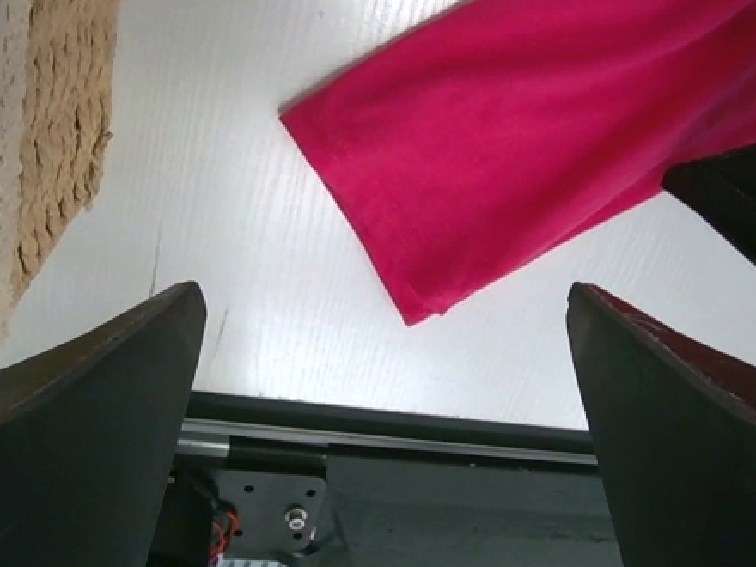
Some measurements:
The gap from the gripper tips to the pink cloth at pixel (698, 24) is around 25.2 cm.
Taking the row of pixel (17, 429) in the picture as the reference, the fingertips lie above it.
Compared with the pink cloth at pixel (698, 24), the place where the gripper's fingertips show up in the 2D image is lower.
